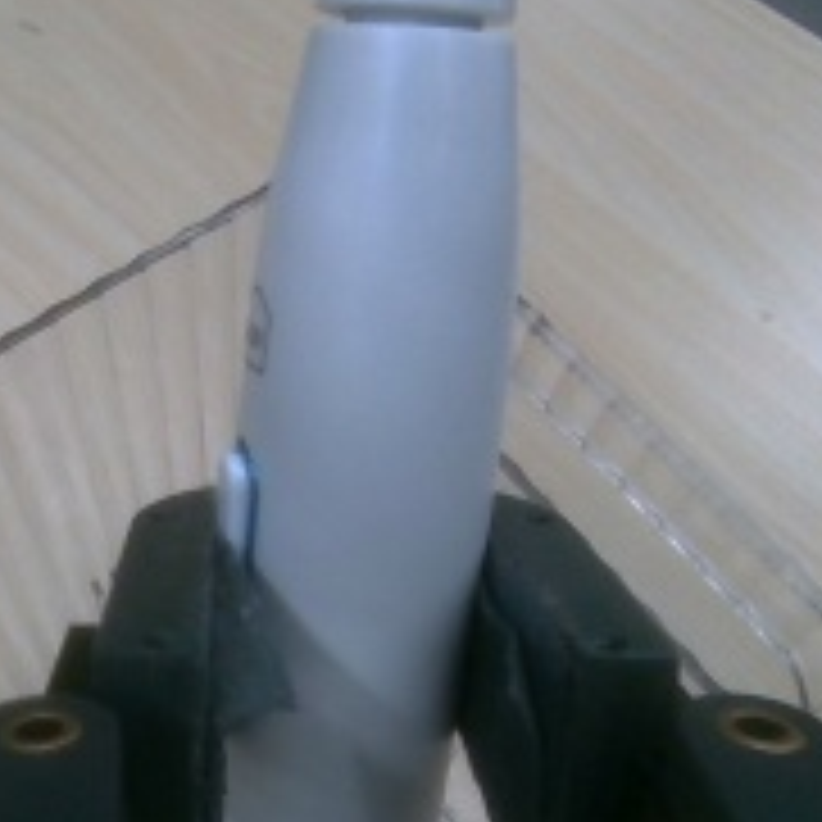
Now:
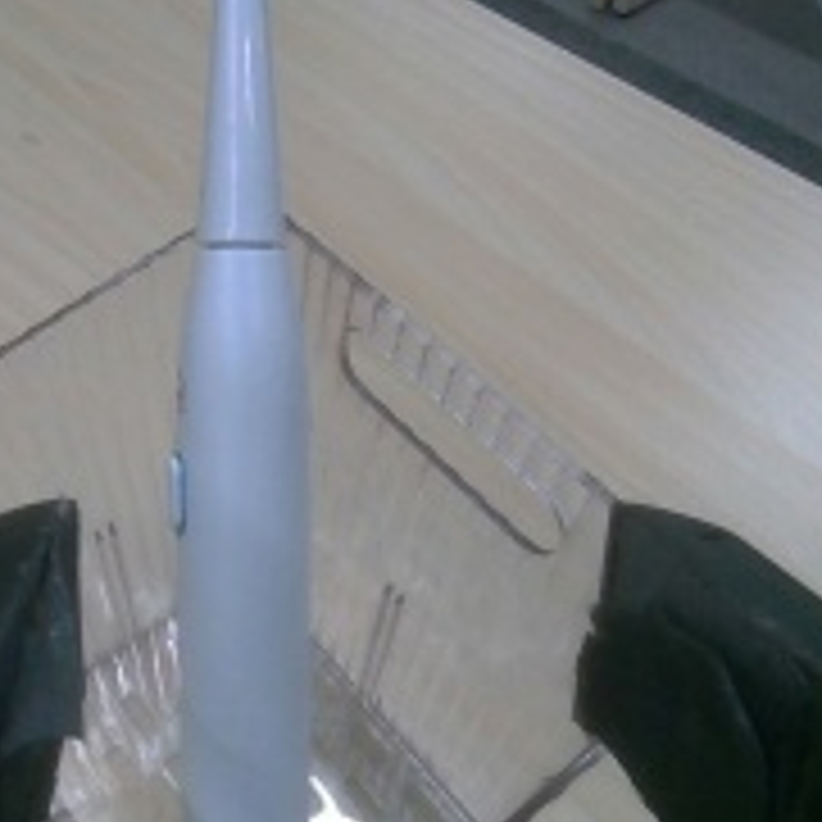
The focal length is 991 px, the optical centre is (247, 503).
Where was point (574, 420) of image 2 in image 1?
[680, 414]
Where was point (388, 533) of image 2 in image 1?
hidden
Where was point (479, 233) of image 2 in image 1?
[568, 173]
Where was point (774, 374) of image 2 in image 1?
out of view
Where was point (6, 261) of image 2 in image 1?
out of view
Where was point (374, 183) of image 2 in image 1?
hidden
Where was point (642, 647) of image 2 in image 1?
on the gripper
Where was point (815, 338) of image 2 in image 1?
out of view
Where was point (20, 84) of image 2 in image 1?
out of view
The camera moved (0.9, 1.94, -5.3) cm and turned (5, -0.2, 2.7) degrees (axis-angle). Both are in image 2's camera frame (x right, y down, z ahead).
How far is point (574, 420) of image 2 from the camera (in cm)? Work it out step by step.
In image 1: (680, 414)
Lens distortion: small
Corrected for the turn = (680, 414) rotated by (-5, 0.2, -2.7) degrees = (679, 480)
Shift in x = 679 − 574 = 105 px
Pixels from centre = 679 − 247 = 432 px
Depth = (focal length × move right − pixels from centre × move ahead) ÷ shift = (991 × 0.9 − 432 × (-5.3)) ÷ 105 = (891.9 − (-2289.6)) ÷ 105 = 3181.5 ÷ 105 = 30.3 cm
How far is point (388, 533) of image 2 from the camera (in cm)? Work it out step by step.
In image 1: hidden, so can't triangulate
Estimated depth ≈ 19.5 cm
